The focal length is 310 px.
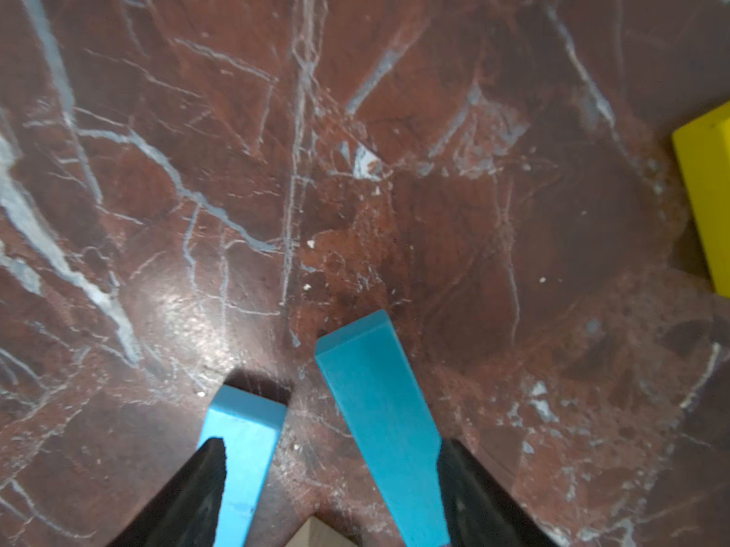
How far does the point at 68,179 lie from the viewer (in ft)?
0.330

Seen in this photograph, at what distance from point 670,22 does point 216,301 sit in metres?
0.178

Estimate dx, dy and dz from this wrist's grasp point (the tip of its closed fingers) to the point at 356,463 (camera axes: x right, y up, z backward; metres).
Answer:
(0.006, -0.025, -0.037)

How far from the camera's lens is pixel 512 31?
10.6 cm

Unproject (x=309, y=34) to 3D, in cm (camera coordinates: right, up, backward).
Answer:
(-1.9, 7.4, -10.0)

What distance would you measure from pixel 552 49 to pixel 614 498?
170 mm

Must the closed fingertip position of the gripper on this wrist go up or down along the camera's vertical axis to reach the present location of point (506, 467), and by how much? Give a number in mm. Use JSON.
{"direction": "down", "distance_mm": 26}

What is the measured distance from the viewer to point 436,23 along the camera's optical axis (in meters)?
0.103

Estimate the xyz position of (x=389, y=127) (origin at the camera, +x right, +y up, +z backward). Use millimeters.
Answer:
(8, 47, -108)

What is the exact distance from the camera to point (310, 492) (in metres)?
0.132

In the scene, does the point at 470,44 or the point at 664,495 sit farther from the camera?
the point at 664,495

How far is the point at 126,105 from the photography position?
98 millimetres

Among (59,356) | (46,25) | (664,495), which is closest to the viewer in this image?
(46,25)

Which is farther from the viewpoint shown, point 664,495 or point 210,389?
point 664,495

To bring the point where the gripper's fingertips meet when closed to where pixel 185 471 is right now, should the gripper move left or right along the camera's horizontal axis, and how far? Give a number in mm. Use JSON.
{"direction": "left", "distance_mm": 35}

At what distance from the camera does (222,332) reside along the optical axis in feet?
0.384

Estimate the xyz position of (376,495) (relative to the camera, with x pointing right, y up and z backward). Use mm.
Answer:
(4, -90, -135)

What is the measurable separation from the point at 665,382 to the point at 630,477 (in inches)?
1.66

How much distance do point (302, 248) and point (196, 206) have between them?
4.1 cm

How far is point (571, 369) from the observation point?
131mm

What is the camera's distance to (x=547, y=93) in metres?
0.111

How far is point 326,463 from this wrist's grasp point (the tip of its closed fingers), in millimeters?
44

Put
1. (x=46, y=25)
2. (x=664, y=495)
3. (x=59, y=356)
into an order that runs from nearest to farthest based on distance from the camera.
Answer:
(x=46, y=25) < (x=59, y=356) < (x=664, y=495)

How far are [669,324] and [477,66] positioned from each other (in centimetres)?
11.5

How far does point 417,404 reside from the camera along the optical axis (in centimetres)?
11.4

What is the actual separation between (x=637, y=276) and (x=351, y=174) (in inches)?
4.36
